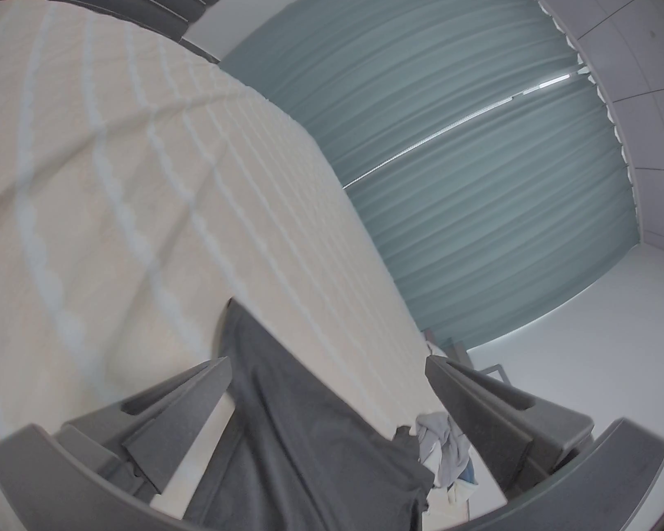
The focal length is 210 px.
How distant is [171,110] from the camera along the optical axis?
199mm

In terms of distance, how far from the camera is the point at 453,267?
143.3 centimetres

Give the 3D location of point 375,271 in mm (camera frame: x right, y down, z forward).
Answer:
(179, 27, 874)

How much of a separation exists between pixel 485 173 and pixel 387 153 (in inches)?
26.94

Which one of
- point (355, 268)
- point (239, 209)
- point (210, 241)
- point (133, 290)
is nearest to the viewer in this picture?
point (133, 290)

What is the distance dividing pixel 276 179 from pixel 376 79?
53.97 inches

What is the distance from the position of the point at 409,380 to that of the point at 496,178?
1.401 meters

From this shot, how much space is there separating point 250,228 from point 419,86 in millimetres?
1567

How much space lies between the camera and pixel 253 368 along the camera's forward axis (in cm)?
17.3

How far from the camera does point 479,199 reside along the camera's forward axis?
123.9 centimetres

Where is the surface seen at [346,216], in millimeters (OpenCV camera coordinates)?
(62, -209, 885)

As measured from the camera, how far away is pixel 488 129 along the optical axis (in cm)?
106.8

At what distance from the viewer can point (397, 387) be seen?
503 millimetres

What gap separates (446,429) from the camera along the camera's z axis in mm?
489

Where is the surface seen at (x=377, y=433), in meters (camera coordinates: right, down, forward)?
(0.077, 0.283, 0.300)

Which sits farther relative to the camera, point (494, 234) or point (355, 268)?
point (494, 234)

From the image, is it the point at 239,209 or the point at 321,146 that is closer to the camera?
the point at 239,209

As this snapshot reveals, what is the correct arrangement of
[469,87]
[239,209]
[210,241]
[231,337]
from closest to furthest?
[231,337]
[210,241]
[239,209]
[469,87]

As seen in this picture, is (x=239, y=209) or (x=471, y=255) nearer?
(x=239, y=209)

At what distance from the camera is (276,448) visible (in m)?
0.148

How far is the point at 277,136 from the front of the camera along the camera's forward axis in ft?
1.785

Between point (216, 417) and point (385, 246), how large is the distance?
4.843 ft

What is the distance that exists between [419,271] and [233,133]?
57.66 inches
